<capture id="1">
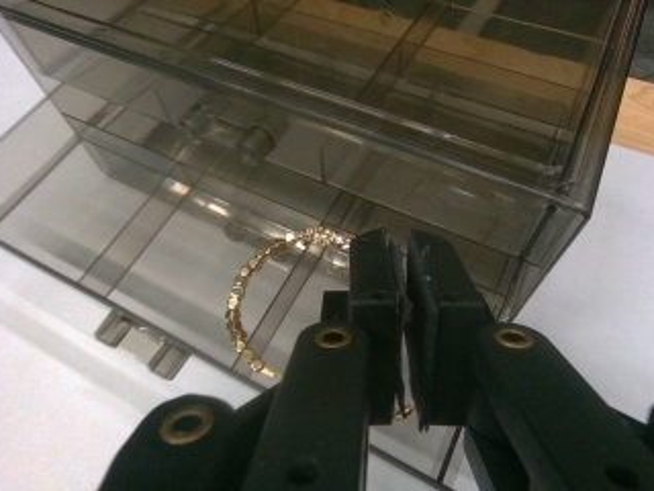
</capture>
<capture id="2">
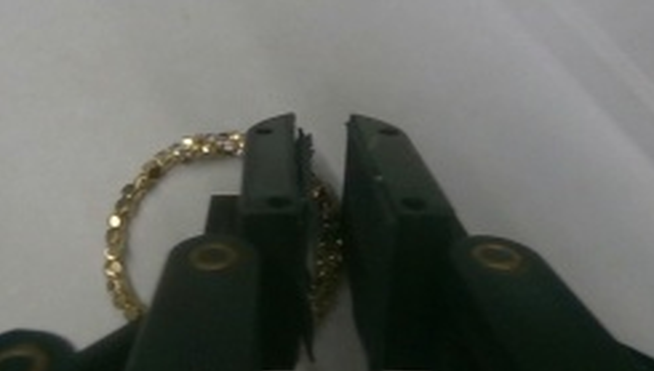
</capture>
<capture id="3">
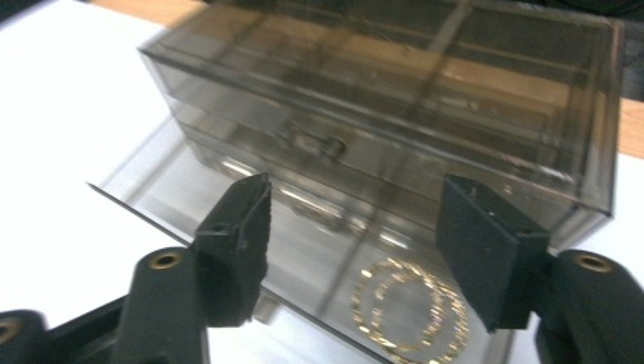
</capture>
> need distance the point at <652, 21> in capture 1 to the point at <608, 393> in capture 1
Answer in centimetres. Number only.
157.2
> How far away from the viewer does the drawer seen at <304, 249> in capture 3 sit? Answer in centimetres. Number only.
22.2
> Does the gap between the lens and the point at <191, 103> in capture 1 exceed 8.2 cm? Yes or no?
Yes.
